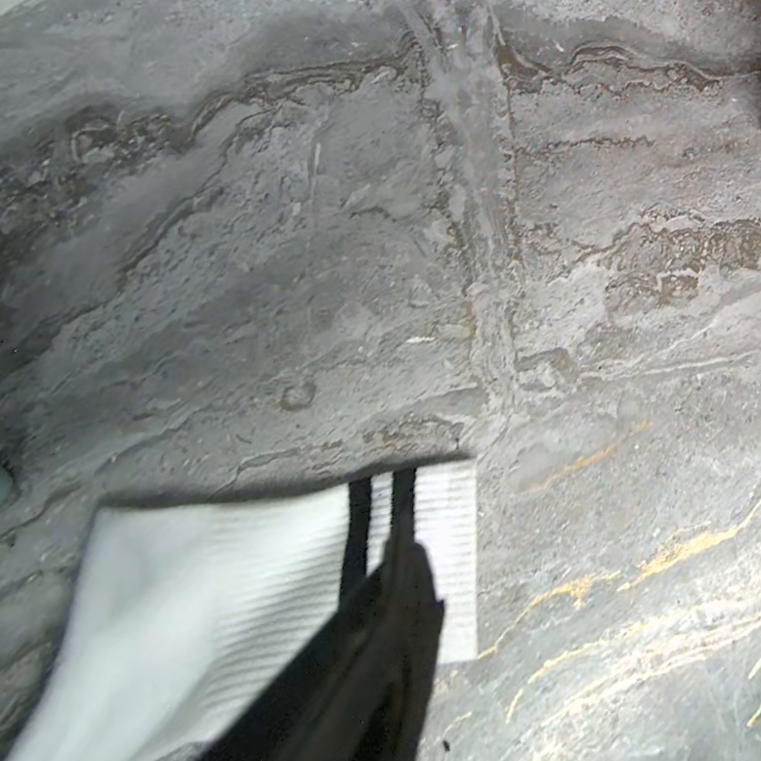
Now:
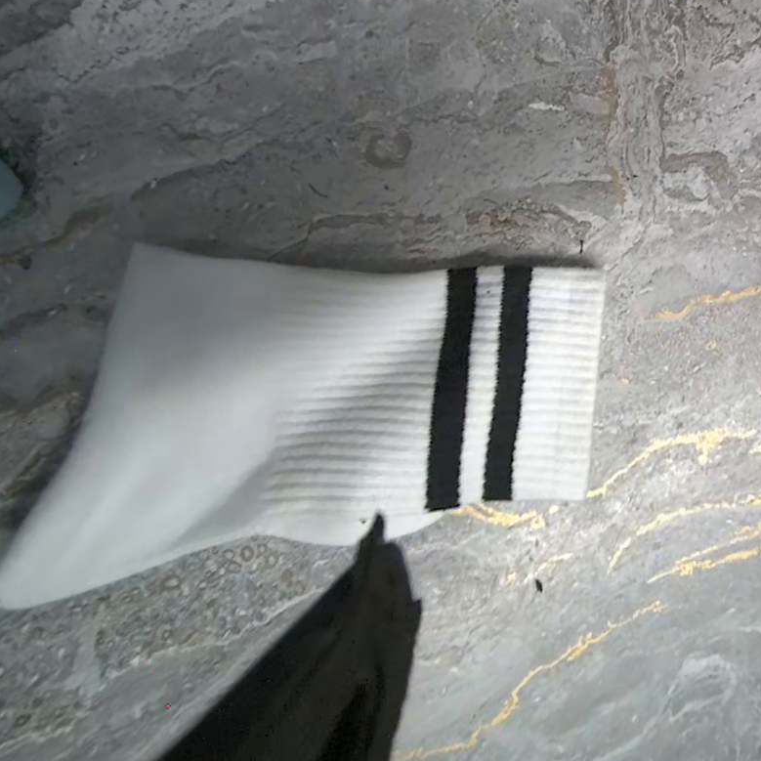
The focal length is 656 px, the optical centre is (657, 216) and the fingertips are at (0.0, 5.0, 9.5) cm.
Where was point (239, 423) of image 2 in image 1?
[183, 643]
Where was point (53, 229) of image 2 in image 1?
[34, 509]
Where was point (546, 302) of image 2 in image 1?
[429, 494]
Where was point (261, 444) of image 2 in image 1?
[202, 659]
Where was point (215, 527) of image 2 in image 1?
[163, 739]
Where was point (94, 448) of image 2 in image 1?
[62, 689]
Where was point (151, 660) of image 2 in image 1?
out of view
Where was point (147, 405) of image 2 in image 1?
[108, 643]
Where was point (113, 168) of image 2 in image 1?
[83, 452]
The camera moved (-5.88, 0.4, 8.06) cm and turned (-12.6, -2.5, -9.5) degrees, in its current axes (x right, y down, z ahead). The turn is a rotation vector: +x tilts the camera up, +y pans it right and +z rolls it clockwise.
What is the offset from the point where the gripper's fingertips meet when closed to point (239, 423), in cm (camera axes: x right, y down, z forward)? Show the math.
In image 1: (183, 643)
Lens distortion: small, but non-square pixels can throw off triangulation
Depth ≈ 19.3 cm
Right of the camera ≈ -12.3 cm
Down from the camera ≈ 5.7 cm
Offset = (right, down, depth) - fingertips = (-12.3, 5.7, 19.3) - (0.0, 5.0, 9.5) = (-12.3, 0.7, 9.8) cm
Between the fingers? no
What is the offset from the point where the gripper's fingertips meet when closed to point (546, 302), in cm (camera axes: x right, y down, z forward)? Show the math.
In image 1: (429, 494)
Lens distortion: small
With the camera's turn undone = (429, 494) rotated by (12.6, 2.5, 9.5) degrees = (445, 299)
Parallax in x = 445 - 546 = -101 px
Pixels from centre = 445 - 657 = -212 px
Depth = (focal length · move right - pixels from centre · move ahead) / parallax = (656 · (-5.88) - (-212) · 8.06) / (-101) = (-3857.28 - (-1708.72)) / (-101) = -2148.56 / (-101) = 21.3 cm
Right of the camera ≈ -3.6 cm
Down from the camera ≈ 2.6 cm
Offset = (right, down, depth) - fingertips = (-3.6, 2.6, 21.3) - (0.0, 5.0, 9.5) = (-3.6, -2.4, 11.8) cm
Between the fingers? no
